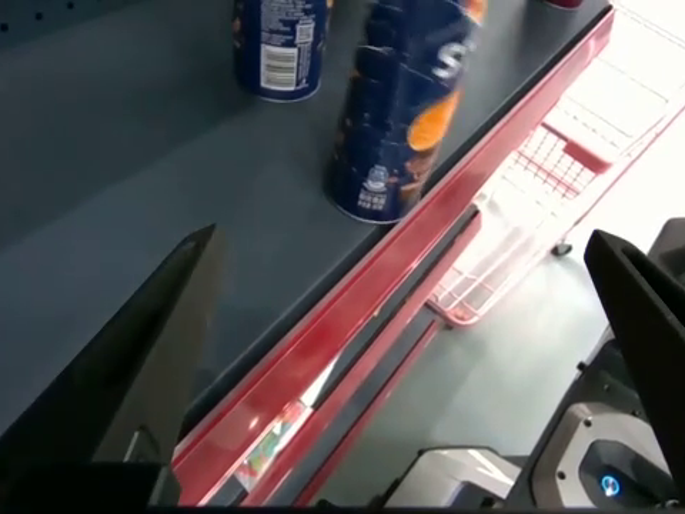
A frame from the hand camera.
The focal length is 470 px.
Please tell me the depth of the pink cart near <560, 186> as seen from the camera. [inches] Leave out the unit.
31.3

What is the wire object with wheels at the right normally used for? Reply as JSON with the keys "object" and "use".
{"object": "shopping cart", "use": "carrying goods while shopping"}

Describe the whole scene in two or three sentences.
The camera looks down at a dark grey shelf with red edging, where dark blue cylindrical containers are standing. Black gripper fingers reach in from the left and right sides. Beyond the shelf there is a red wire shopping cart on a pale floor, with part of a robot at the bottom right.

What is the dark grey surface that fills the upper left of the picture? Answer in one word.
Shelf

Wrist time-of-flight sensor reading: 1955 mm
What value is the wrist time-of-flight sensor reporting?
1955 mm

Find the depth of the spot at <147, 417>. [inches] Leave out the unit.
3.2

